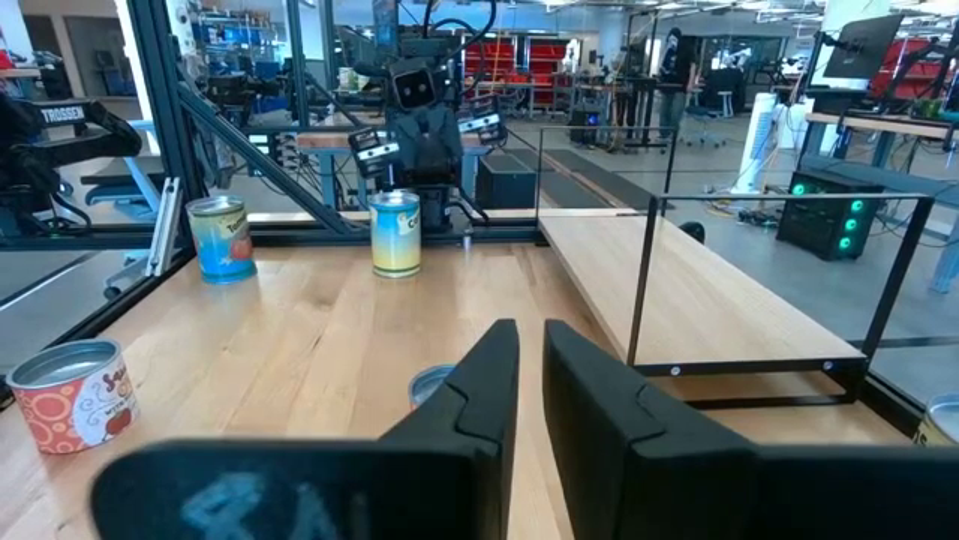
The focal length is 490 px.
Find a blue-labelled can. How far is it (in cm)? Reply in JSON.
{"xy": [394, 207], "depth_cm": 61.8}
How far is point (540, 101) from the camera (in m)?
5.225
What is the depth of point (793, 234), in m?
3.435
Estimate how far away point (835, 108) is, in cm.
358.7
